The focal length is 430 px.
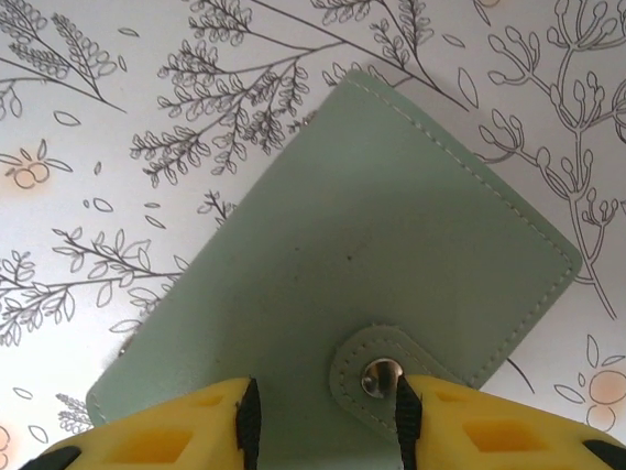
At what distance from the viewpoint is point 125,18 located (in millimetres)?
110

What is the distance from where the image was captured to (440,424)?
6.8cm

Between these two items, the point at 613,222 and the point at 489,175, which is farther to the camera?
the point at 613,222

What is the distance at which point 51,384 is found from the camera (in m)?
0.117

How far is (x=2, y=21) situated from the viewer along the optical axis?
10.8 centimetres

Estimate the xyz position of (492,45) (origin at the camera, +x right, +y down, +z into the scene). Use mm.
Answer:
(49, -52, 116)

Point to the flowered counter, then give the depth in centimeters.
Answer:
(68, 200), 11.3 centimeters

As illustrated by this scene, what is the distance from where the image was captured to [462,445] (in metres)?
0.062

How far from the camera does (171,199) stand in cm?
11.5

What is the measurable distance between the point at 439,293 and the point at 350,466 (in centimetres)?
4.6

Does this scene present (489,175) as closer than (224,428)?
No

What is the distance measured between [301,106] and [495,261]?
0.207ft

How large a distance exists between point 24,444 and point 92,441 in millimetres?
74

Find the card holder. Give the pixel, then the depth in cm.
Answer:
[343, 266], 9.9 cm

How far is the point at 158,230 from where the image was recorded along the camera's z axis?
0.115 metres

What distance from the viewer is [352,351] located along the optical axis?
98mm

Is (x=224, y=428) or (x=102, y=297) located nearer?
(x=224, y=428)

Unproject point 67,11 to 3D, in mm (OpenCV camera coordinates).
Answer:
(-62, -56, 109)

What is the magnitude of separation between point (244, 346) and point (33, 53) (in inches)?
3.57
